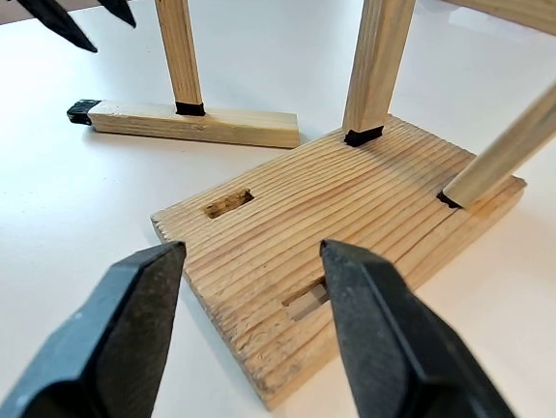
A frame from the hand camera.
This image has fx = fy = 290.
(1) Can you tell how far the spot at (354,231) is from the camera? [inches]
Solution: around 7.2 inches
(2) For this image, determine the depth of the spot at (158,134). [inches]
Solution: around 11.5 inches
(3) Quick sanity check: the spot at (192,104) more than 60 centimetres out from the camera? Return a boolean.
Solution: false
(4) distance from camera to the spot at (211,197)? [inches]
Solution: around 7.9 inches
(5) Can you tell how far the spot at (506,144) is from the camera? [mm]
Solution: around 167 millimetres
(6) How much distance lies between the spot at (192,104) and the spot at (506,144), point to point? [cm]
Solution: around 24.6 centimetres
